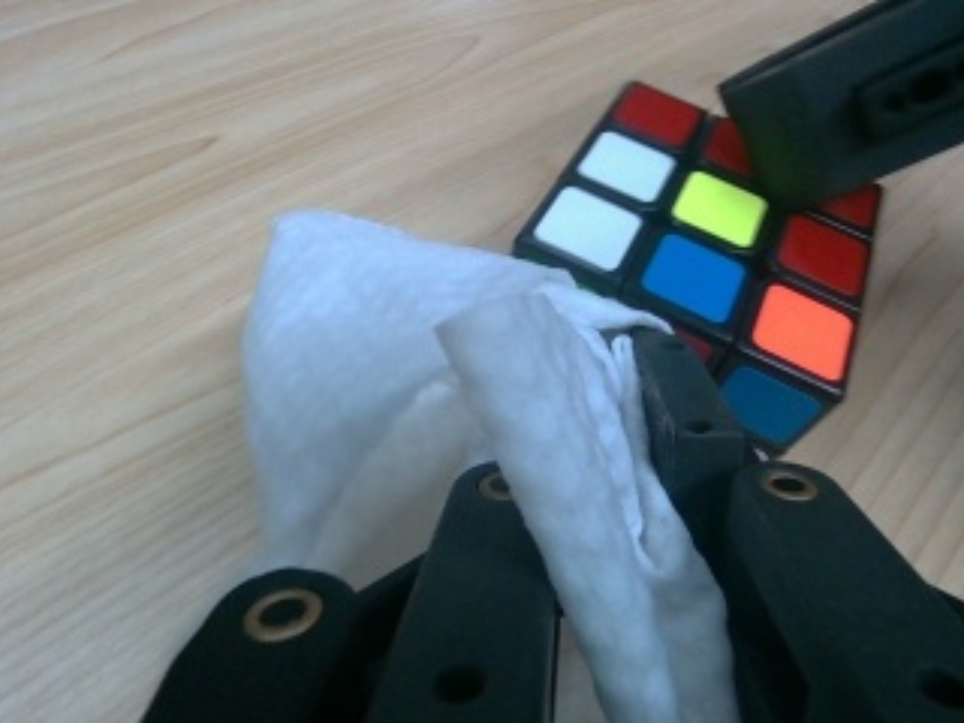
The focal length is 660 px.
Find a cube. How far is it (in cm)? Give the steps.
Location: (709, 257)
Edges: (581, 145), (851, 343)
Apparent size = √((851 - 581)² + (343 - 145)²) = 335 px
Real size ≈ 5.8 cm
Distance = focal length × real size / apparent size = 660 × 5.8 / 335 = 11.4 cm
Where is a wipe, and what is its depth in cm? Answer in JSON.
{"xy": [405, 363], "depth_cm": 9.5}
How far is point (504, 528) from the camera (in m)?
0.07
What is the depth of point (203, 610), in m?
0.12
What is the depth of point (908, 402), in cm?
17.3
